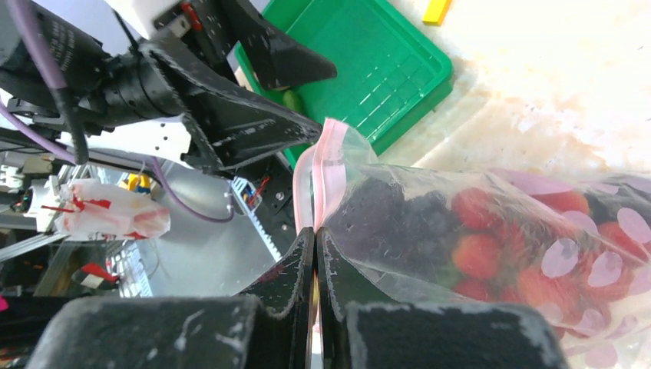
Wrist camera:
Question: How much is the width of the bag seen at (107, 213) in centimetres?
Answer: 11.2 cm

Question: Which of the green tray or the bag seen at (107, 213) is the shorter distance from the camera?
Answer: the green tray

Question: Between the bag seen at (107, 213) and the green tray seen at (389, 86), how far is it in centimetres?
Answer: 59.3 cm

